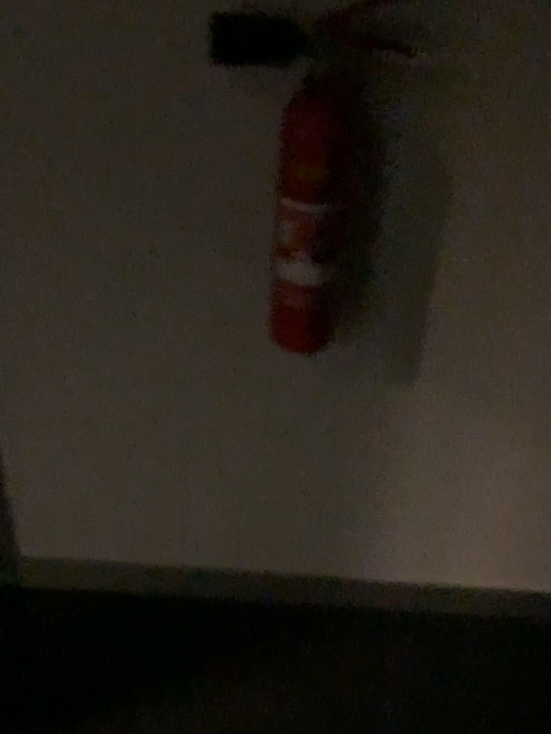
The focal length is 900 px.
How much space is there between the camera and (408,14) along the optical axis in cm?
123

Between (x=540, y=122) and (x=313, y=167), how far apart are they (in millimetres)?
346

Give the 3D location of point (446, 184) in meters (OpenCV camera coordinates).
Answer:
(0.26, -0.28, 1.37)

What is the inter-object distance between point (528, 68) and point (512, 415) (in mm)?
627

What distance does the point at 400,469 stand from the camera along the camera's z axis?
170 cm

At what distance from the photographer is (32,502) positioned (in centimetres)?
178

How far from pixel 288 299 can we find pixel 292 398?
276 millimetres

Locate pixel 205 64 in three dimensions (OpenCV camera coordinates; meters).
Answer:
(-0.10, -0.43, 1.27)

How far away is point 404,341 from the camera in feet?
5.03

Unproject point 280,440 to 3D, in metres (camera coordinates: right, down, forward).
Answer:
(0.01, 0.14, 1.67)

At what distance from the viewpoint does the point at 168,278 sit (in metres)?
1.47

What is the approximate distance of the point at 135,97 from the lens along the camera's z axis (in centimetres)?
130

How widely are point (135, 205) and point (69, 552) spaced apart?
0.81m

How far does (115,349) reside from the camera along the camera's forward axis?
1.56 m

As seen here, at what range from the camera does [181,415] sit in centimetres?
164

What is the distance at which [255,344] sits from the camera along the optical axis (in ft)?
5.09

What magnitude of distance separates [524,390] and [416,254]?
1.13 ft
